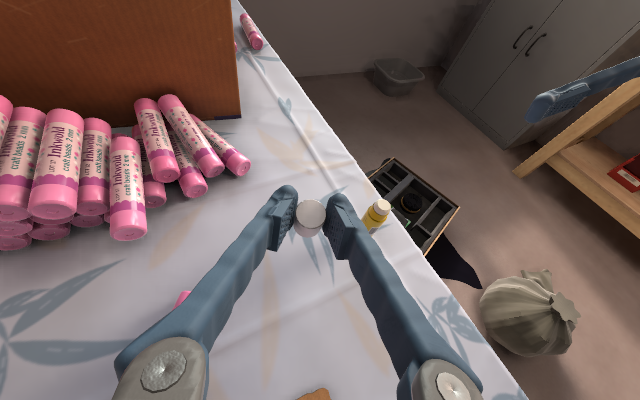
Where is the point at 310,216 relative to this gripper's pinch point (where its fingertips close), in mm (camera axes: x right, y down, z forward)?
(0, 5, -12)

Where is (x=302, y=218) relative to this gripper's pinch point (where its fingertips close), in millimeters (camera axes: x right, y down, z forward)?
(-5, 6, -14)

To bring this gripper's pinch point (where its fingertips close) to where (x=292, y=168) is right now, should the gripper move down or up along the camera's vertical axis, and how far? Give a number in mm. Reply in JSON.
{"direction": "up", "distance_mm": 52}

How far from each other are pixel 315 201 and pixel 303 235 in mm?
29

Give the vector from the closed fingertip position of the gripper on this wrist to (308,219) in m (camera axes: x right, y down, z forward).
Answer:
(-0.001, 0.007, -0.013)

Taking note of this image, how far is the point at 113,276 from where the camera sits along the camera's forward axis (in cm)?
22.1

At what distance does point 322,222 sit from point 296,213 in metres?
0.02

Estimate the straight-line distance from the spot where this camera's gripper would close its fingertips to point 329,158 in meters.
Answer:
0.20

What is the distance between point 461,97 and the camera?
6.116 feet

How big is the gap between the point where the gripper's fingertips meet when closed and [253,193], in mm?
149

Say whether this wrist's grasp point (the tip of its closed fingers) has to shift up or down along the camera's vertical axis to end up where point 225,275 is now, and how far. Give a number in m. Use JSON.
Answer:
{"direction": "down", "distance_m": 0.022}

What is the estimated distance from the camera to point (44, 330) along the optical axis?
0.19 metres

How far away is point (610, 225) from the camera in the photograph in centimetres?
147.4

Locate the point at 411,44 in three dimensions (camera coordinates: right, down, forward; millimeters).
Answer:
(773, -1314, 2006)

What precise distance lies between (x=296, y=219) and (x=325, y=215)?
0.02 m

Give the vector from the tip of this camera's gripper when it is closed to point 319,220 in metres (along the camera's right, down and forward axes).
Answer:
(0.007, 0.007, -0.012)

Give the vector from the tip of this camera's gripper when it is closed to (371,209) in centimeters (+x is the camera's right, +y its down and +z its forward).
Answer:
(6.1, 0.3, 7.0)

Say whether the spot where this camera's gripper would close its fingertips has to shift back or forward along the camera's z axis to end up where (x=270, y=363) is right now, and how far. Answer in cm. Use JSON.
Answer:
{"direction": "forward", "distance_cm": 3.1}

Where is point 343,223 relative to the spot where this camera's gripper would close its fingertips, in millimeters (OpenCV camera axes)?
(21, 7, -35)

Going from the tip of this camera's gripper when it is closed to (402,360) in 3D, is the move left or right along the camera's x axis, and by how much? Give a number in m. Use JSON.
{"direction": "right", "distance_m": 0.037}
